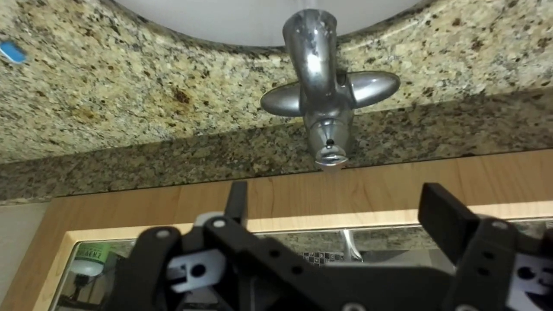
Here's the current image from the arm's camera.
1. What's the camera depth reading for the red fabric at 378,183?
No red fabric in view, so I can't say.
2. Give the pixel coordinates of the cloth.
The camera can't see the cloth from here.
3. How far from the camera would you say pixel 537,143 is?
Its depth is about 30.9 cm.
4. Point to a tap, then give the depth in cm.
317,69, 24.8 cm
